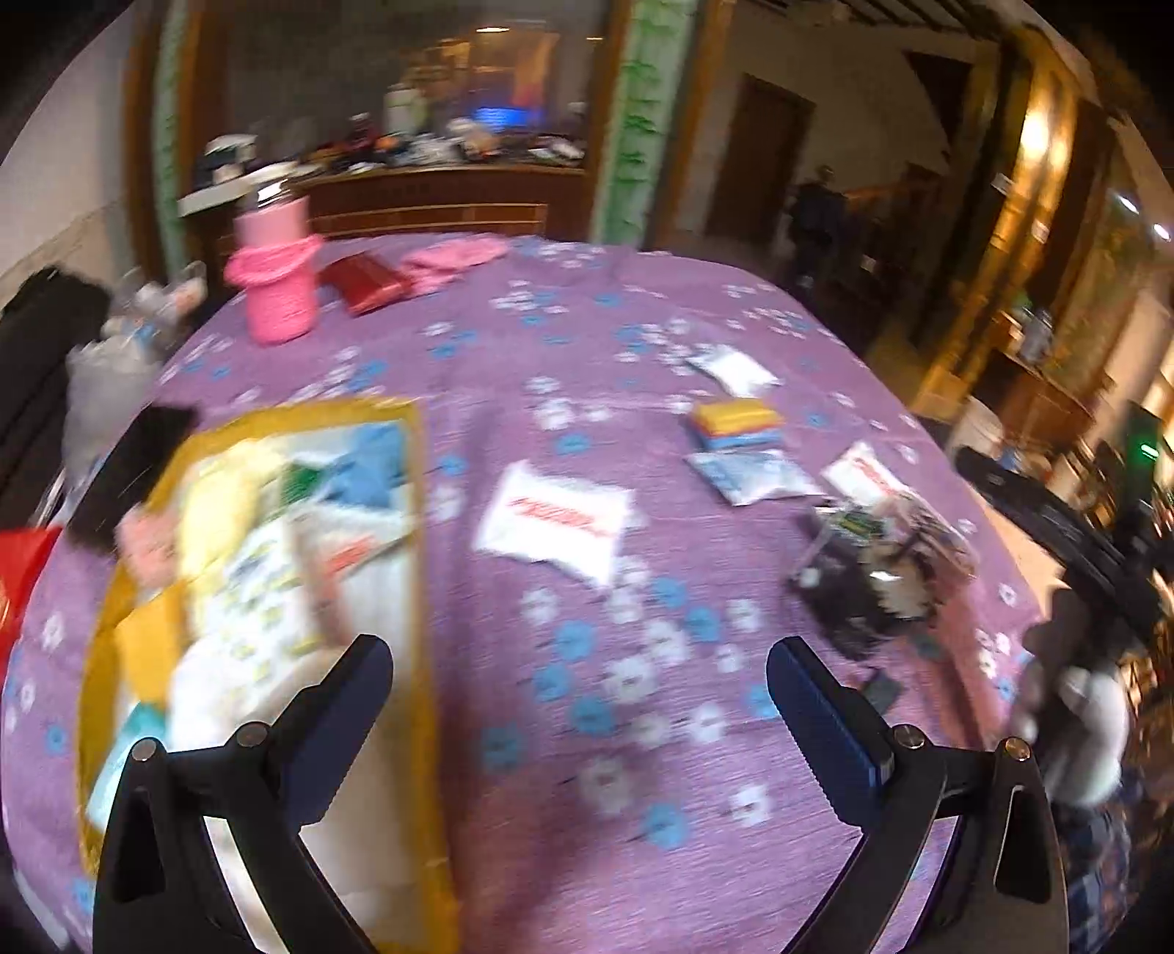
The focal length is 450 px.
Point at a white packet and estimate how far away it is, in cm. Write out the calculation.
Location: (569, 525)
Edges: (490, 502), (620, 540)
Apparent size = √((620 − 490)² + (540 − 502)²) = 135 px
Real size ≈ 8.0 cm
Distance from the camera = focal length × real size ÷ apparent size = 450 × 8.0 ÷ 135 = 26.7 cm
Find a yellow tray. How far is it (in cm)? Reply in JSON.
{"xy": [307, 415], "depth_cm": 24.8}
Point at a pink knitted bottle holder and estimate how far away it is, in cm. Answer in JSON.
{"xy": [275, 276], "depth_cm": 31.1}
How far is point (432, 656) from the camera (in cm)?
19.9
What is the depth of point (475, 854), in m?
0.138
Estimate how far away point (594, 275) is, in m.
0.560
